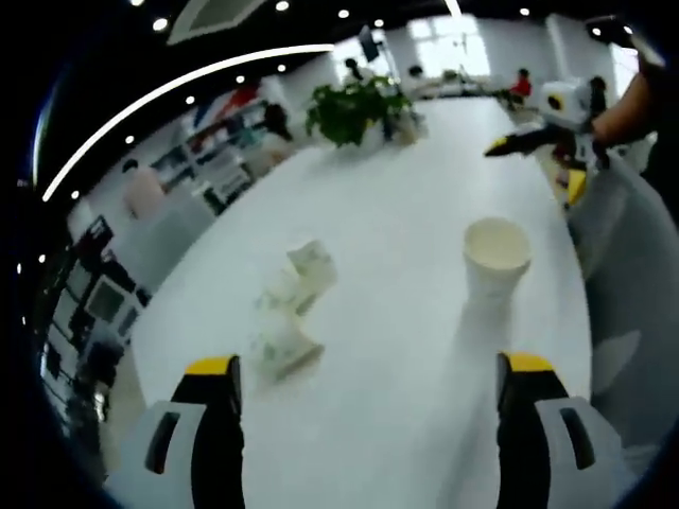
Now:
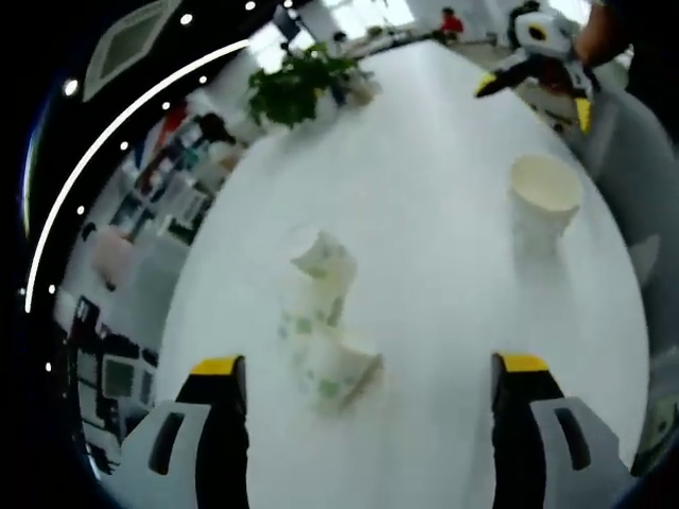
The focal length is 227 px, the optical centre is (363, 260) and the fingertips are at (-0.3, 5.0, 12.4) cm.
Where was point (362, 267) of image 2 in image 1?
[340, 279]
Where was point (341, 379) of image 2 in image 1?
[283, 348]
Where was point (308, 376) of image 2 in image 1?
[261, 338]
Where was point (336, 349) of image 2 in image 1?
[292, 330]
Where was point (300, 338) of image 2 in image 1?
[269, 313]
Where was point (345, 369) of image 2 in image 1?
[288, 342]
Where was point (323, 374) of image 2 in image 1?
[271, 339]
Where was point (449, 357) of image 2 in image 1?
[374, 368]
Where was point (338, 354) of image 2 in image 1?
[291, 334]
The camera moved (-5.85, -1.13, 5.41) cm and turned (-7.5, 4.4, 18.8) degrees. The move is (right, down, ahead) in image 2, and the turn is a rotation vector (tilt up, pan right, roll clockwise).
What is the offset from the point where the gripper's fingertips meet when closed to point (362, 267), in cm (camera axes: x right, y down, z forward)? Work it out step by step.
Match in image 1: (340, 279)
Lens distortion: small
Corrected for the turn = (340, 279) rotated by (7.5, -4.4, -18.8) degrees = (325, 259)
Parallax in x = 325 - 362 = -37 px
Pixels from centre = 325 - 363 = -38 px
Depth = (focal length × move right - pixels from centre × move ahead) / parallax = (227 × (-5.85) - (-38) × 5.41) / (-37) = (-1327.95 - (-205.58)) / (-37) = -1122.37 / (-37) = 30.3 cm
Right of the camera = (x - centre x) × depth / focal length = (362 - 363) × 30.3 / 227 = -0.1 cm
Down from the camera = (y - centre y) × depth / focal length = (267 - 260) × 30.3 / 227 = 0.9 cm
From the fingertips = (right, down, depth) - fingertips = (-0.1, 0.9, 30.3) - (-0.3, 5.0, 12.4) = (0.2, -4.1, 17.9) cm
Is that point where the fingertips would close? no
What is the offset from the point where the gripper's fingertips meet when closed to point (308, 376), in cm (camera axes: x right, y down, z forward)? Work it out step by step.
Match in image 1: (261, 338)
Lens distortion: too large to triangulate
Depth ≈ 19.4 cm
Right of the camera ≈ -5.3 cm
Down from the camera ≈ 11.2 cm
From the fingertips = (right, down, depth) - fingertips = (-5.3, 11.2, 19.4) - (-0.3, 5.0, 12.4) = (-5.0, 6.2, 7.0) cm
Is that point where the fingertips would close? no
